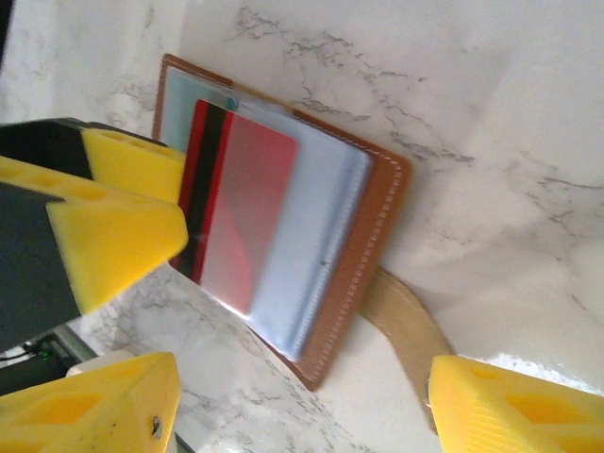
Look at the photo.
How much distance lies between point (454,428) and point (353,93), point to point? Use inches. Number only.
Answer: 4.3
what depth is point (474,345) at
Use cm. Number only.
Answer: 11.9
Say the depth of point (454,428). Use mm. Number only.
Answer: 80
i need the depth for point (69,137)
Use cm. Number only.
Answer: 17.0
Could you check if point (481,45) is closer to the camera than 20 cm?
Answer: Yes
